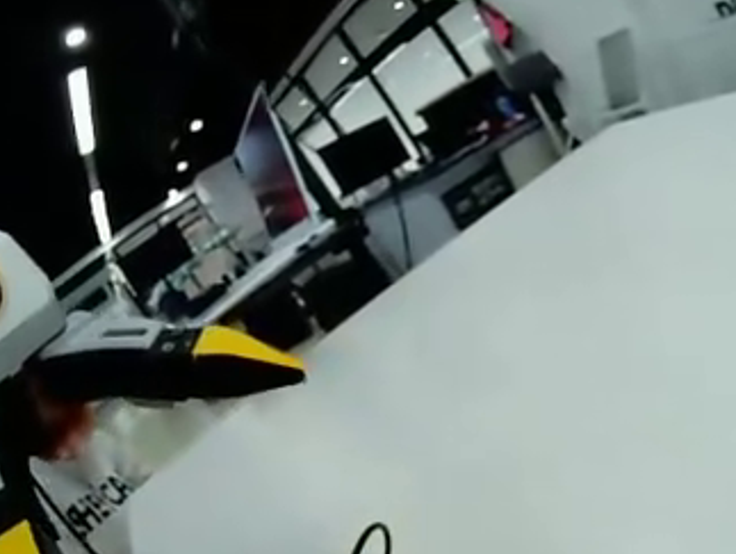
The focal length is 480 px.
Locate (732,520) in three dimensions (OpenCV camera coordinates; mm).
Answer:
(129, 77, 115)

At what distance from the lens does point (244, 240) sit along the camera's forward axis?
166.75 inches

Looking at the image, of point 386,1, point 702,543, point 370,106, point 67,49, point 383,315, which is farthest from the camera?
point 370,106

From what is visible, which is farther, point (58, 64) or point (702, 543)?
point (58, 64)

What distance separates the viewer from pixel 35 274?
0.188 m

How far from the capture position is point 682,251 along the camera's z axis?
1.007 ft

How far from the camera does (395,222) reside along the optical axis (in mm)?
2102

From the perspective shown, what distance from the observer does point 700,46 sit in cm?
149.9

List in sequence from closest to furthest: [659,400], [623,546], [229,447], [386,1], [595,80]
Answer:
[623,546], [659,400], [229,447], [595,80], [386,1]

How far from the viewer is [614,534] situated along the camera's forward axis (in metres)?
0.143

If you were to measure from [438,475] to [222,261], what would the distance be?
4.095 m

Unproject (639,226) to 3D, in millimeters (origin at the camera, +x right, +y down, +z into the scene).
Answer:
(248, -55, 394)

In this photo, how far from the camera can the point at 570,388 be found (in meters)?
0.244

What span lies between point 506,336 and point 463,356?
36 mm

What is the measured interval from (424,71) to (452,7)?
23.94 inches

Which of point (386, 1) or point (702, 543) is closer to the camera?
point (702, 543)

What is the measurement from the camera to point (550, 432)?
221 mm

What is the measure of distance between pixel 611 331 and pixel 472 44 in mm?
3370

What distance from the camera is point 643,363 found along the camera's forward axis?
0.226 metres

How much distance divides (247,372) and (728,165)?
0.517 m

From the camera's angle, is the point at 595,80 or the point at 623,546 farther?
the point at 595,80

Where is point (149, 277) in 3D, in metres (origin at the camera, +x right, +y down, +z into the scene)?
(-1.561, -0.038, 3.215)

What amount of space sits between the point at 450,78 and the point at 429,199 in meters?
1.850
